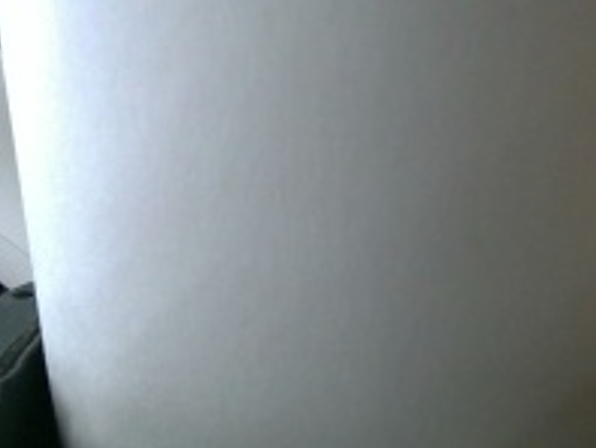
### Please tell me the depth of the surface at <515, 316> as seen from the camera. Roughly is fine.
6 cm.

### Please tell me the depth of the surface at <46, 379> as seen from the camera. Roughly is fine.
8 cm.

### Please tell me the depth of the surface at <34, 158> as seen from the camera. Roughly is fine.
7 cm.

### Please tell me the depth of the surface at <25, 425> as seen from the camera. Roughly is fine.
7 cm.

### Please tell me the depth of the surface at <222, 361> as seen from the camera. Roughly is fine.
6 cm.

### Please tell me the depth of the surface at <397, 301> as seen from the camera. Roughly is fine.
6 cm.

